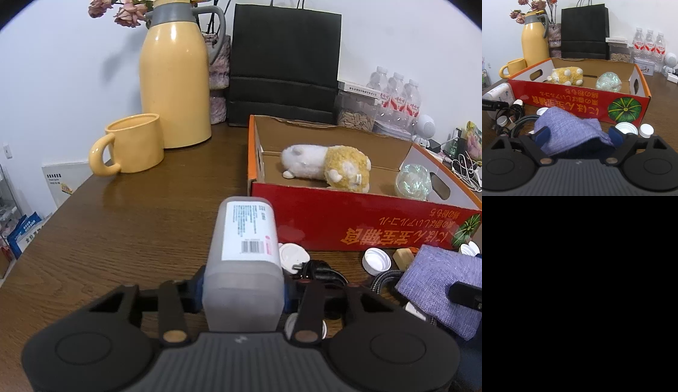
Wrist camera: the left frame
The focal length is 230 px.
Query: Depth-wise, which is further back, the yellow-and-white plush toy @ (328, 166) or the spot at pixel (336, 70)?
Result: spot at pixel (336, 70)
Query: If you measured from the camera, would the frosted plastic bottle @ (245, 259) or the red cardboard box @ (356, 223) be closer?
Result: frosted plastic bottle
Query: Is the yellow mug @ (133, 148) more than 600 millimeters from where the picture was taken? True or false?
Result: false
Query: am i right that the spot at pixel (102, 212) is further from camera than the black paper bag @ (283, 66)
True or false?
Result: false
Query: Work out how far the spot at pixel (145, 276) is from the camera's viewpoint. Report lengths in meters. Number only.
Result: 0.178
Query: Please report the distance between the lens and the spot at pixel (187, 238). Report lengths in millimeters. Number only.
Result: 218
